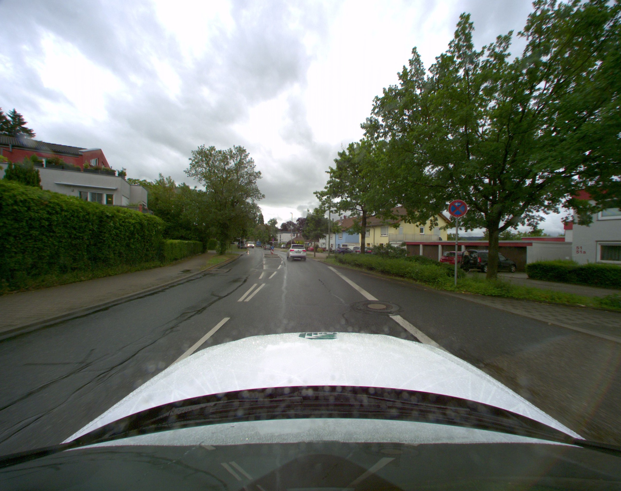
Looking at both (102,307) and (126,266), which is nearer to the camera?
(102,307)

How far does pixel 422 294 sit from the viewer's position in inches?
276

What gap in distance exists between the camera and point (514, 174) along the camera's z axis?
732 centimetres

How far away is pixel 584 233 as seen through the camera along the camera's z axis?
15365 mm

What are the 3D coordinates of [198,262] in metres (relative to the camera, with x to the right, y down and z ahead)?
(-9.74, 1.51, 19.36)

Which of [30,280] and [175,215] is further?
[175,215]

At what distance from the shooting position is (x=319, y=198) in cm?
1904

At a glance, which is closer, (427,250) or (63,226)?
(63,226)

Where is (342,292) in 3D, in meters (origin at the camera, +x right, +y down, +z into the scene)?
(0.89, 1.53, 7.39)

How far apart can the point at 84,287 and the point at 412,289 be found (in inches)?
433

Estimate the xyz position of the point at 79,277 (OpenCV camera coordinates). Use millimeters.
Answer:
(-8940, 1248, 8824)

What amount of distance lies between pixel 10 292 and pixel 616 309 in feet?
56.3

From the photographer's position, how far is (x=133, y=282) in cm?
934

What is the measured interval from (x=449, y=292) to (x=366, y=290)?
251cm

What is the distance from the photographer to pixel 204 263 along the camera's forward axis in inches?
752

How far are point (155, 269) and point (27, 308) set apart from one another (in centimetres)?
869

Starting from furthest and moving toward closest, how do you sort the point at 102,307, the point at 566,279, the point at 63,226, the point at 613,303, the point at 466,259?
1. the point at 466,259
2. the point at 566,279
3. the point at 63,226
4. the point at 613,303
5. the point at 102,307

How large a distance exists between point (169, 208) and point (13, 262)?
1134 inches

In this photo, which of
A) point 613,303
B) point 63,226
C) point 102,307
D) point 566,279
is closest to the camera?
point 102,307

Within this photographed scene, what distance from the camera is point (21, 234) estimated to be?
22.7 ft

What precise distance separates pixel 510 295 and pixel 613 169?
503 cm

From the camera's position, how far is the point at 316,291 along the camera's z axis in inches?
296

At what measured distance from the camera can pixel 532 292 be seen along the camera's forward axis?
736 cm
